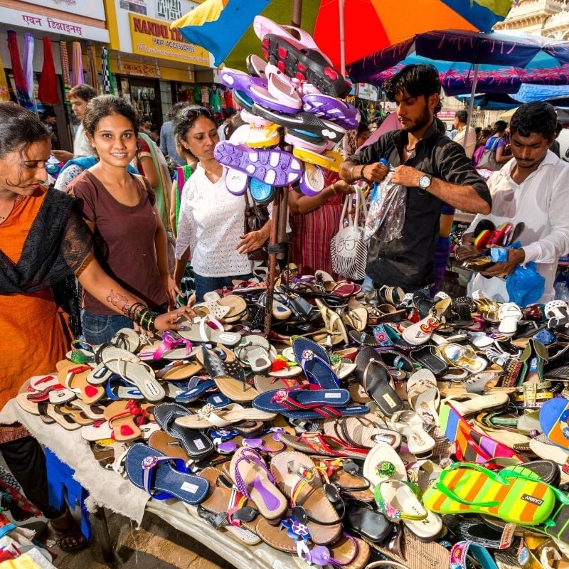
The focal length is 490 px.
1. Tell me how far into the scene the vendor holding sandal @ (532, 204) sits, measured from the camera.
Depth: 1.97 meters.
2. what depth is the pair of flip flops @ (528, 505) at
Somewhere near 0.95 meters.
